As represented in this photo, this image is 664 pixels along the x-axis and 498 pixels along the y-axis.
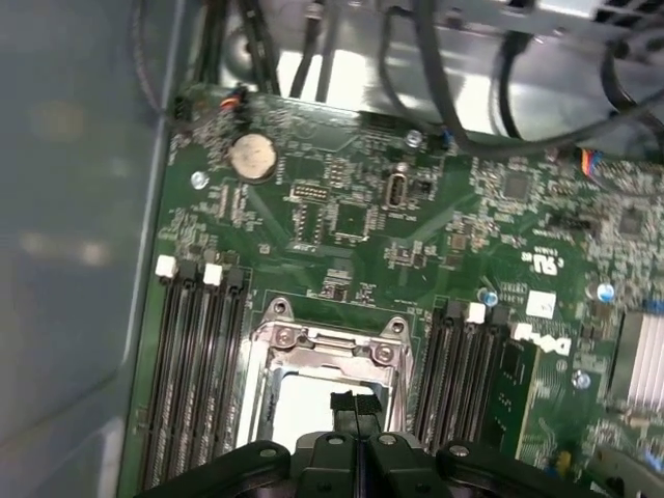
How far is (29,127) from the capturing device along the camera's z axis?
4.21 inches

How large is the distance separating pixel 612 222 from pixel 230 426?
21.0 cm

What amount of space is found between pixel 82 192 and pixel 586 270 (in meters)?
0.218

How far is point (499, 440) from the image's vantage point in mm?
180

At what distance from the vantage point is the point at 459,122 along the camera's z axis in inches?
6.28

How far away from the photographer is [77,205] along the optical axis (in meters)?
0.134

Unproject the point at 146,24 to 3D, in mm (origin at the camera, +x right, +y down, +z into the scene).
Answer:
(-72, -89, 157)

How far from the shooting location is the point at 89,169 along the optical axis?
137 mm

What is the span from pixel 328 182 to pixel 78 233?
0.105 m

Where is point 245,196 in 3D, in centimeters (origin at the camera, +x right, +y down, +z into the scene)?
(-4.1, -2.7, 19.3)

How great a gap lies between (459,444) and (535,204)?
13.1 cm

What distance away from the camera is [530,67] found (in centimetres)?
20.6

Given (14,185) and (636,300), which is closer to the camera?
(14,185)

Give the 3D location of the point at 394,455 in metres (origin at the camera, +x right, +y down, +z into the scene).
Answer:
(0.016, 0.052, 0.105)

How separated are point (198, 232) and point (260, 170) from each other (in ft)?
0.138

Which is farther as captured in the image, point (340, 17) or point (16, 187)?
point (340, 17)

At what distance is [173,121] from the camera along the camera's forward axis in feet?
0.588

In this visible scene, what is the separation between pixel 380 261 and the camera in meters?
0.196

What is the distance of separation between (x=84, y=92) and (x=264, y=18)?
104 mm

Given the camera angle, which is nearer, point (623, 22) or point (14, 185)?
point (14, 185)

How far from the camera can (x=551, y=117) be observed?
208 millimetres
